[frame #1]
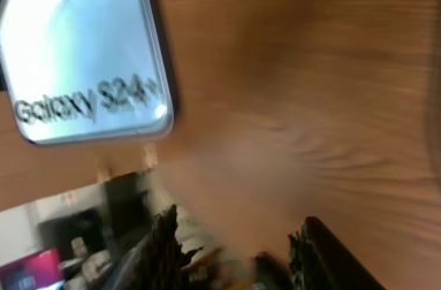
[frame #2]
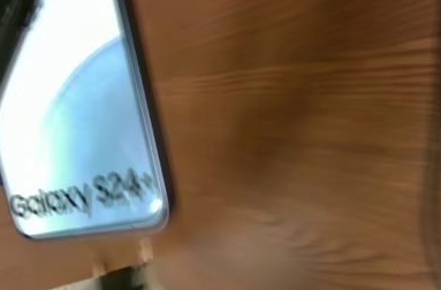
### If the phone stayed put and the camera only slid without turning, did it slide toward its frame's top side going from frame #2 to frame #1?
No.

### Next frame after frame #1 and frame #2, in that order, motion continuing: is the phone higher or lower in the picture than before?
Lower.

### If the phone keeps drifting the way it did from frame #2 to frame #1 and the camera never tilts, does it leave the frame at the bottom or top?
Top.

